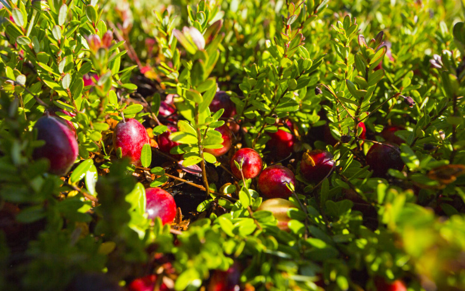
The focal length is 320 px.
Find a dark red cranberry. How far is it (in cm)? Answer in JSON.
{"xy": [56, 144], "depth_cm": 10.7}
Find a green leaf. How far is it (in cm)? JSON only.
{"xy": [91, 179], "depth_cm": 11.3}
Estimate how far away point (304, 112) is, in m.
0.161
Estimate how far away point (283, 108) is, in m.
0.143
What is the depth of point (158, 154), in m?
0.155
